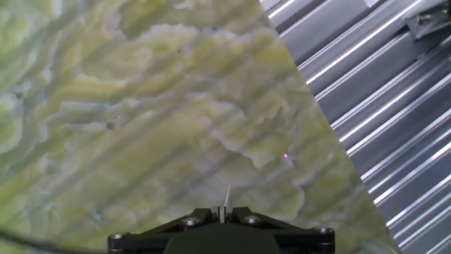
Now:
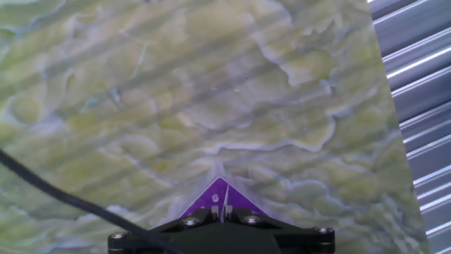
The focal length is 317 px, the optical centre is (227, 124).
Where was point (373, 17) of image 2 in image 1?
[314, 95]
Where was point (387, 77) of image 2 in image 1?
[340, 141]
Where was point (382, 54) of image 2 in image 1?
[330, 123]
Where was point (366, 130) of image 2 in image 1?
[333, 190]
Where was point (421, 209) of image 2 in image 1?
[399, 246]
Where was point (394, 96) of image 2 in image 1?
[350, 155]
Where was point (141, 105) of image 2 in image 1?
[122, 217]
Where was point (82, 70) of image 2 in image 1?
[61, 200]
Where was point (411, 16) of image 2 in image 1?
[348, 87]
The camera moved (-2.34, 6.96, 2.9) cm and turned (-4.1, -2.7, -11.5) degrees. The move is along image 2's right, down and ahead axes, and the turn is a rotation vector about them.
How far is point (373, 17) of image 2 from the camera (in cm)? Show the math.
Match in image 1: (314, 95)
Lens distortion: small
Without the rotation = (314, 95) rotated by (4.1, 2.7, 11.5) degrees = (337, 91)
Shift in y = 91 - 17 = 74 px
Pixels from centre = 91 - 124 = -33 px
Depth = (focal length × move down - pixels from centre × move ahead) / shift = (317 × 6.96 - (-33) × 2.9) / 74 = (2206.32 - (-95.7)) / 74 = 2302.02 / 74 = 31.1 cm
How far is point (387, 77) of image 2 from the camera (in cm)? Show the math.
Match in image 1: (340, 141)
Lens distortion: small
Without the rotation = (340, 141) rotated by (4.1, 2.7, 11.5) degrees = (353, 143)
Shift in y = 143 - 77 = 66 px
Pixels from centre = 143 - 124 = 19 px
Depth = (focal length × move down - pixels from centre × move ahead) / shift = (317 × 6.96 - 19 × 2.9) / 66 = (2206.32 - 55.1) / 66 = 2151.22 / 66 = 32.6 cm
